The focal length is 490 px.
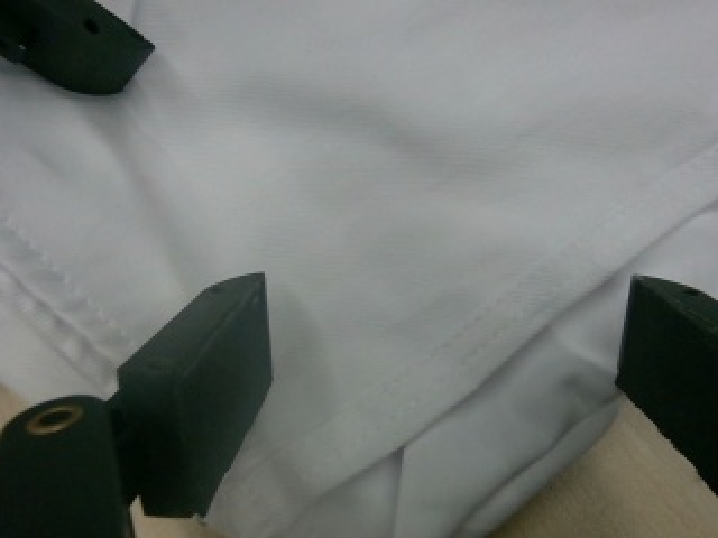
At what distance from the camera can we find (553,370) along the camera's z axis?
11.3cm

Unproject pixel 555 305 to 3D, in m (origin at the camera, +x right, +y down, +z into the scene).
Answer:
(0.048, 0.009, 0.115)

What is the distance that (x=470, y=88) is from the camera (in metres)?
0.132

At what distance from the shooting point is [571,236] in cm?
11.9

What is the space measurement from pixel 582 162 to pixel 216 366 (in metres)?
0.102

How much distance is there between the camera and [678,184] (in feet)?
0.380

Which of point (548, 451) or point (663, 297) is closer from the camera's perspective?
point (663, 297)

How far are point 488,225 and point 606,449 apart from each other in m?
0.061

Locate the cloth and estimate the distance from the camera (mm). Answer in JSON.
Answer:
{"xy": [434, 202], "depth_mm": 128}

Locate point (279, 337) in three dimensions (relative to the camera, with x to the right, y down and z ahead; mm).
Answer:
(-18, 16, 116)

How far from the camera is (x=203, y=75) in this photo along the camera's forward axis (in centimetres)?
14.4

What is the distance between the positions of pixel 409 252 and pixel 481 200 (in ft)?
0.077

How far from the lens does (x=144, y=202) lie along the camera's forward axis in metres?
0.133

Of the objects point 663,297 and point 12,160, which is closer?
point 663,297

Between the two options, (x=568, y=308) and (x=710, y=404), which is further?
(x=568, y=308)

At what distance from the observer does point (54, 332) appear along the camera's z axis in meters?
0.116

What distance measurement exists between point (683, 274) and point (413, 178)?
0.224 ft

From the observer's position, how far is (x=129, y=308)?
120 mm
